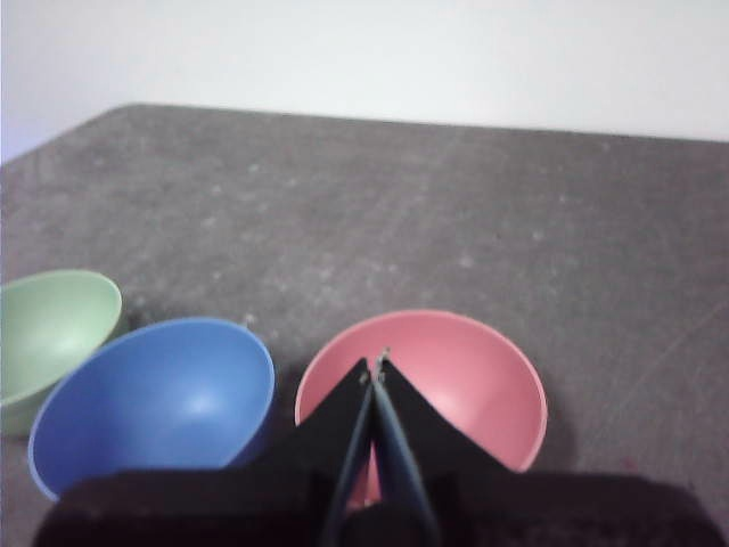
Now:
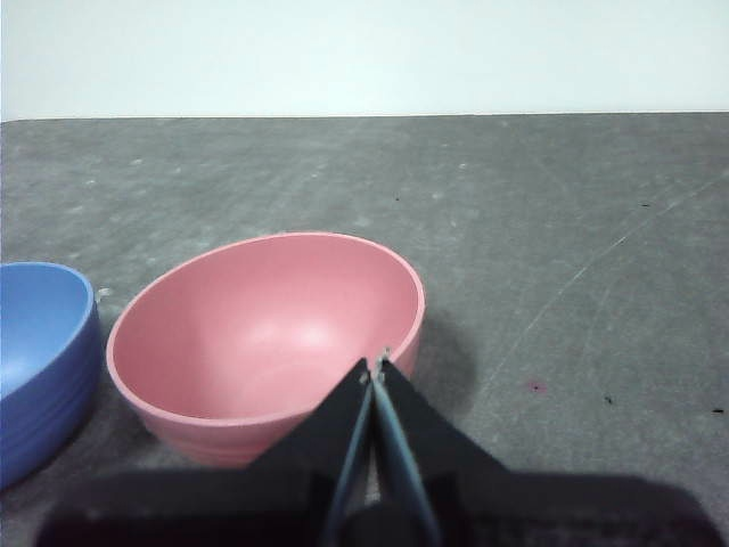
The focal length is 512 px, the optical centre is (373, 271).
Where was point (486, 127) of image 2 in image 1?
[586, 149]
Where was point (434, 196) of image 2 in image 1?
[535, 236]
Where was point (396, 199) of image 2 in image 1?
[498, 237]
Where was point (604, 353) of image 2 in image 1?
[691, 437]
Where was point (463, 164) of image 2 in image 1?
[563, 197]
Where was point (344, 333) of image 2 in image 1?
[462, 396]
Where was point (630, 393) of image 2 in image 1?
[711, 481]
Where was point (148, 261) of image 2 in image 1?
[281, 288]
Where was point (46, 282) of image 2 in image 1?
[226, 335]
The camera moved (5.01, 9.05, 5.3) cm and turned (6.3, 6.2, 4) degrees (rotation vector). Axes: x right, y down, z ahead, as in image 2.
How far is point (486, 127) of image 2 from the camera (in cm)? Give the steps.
In image 1: (586, 149)
Lens distortion: small
Without the rotation = (586, 149) rotated by (-6.3, -6.2, -4) degrees = (513, 199)
Parallax in y = 199 - 127 = 72 px
Pixels from centre = 199 - 271 = -72 px
Depth = (focal length * move down - pixels from centre * move ahead) / parallax = (512 * 9.05 - (-72) * 5.3) / 72 = (4633.6 - (-381.6)) / 72 = 5015.2 / 72 = 69.7 cm
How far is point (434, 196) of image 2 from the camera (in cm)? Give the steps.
In image 1: (535, 236)
Lens distortion: small
Without the rotation = (535, 236) rotated by (-6.3, -6.2, -4) degrees = (475, 284)
Parallax in y = 284 - 196 = 88 px
Pixels from centre = 284 - 271 = 13 px
Depth = (focal length * move down - pixels from centre * move ahead) / parallax = (512 * 9.05 - 13 * 5.3) / 88 = (4633.6 - 68.9) / 88 = 4564.7 / 88 = 51.9 cm
